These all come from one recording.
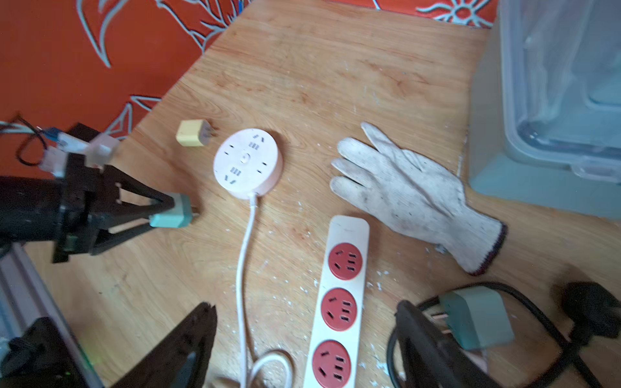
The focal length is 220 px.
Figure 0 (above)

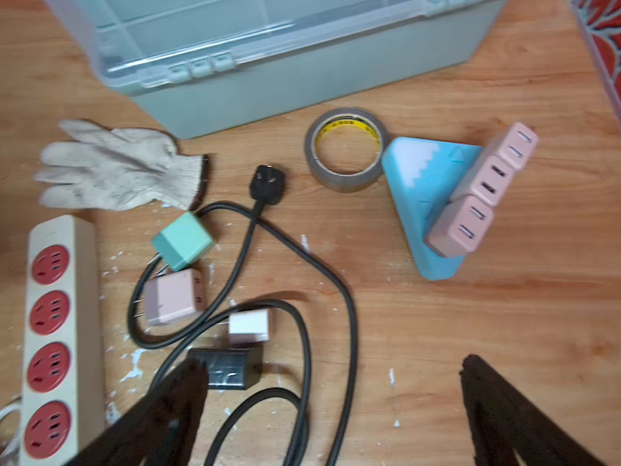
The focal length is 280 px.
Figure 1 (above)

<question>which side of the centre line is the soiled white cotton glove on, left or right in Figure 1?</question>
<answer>Left.</answer>
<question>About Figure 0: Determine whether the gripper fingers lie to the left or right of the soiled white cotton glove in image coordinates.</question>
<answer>Left.</answer>
